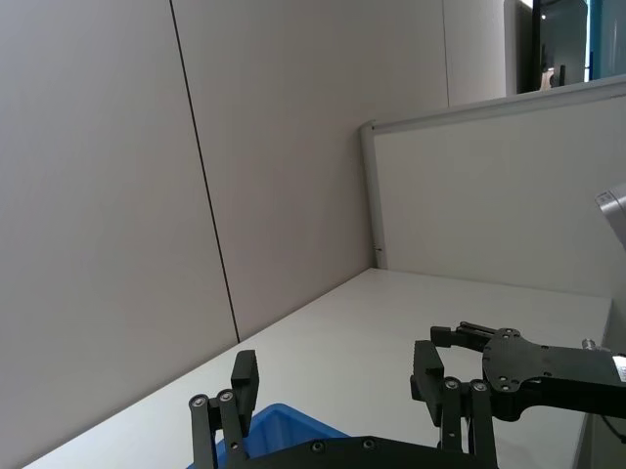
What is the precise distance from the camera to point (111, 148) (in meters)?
0.511

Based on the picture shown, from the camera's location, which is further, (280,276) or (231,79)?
(280,276)

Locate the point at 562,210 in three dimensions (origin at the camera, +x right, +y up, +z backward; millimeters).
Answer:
(431, 32, -663)

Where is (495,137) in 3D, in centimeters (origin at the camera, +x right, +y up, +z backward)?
(32.8, 16.7, -69.7)

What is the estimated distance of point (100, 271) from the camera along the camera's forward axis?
505 mm

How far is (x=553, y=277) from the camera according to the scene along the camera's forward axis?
704mm

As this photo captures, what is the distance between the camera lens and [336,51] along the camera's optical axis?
816 millimetres

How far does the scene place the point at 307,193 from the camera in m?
0.788

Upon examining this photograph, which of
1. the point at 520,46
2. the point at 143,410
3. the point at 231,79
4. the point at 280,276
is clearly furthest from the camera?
the point at 520,46

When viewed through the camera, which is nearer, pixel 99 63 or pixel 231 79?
pixel 99 63

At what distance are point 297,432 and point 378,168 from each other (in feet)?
2.038

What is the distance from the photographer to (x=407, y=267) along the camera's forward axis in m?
0.896

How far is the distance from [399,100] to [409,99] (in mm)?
48

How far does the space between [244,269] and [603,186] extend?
0.610m

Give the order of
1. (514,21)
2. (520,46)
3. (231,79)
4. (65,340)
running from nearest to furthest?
1. (65,340)
2. (231,79)
3. (514,21)
4. (520,46)

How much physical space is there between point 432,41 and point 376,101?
35.2 centimetres

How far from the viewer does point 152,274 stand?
1.834ft

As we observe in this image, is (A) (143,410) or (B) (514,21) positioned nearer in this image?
(A) (143,410)

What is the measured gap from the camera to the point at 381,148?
84.6cm

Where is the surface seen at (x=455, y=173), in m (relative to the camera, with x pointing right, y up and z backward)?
(0.279, 0.110, -0.762)

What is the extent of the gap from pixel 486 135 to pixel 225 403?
696mm

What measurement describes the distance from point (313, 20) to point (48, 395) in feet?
2.475

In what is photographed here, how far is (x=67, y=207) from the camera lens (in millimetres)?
474
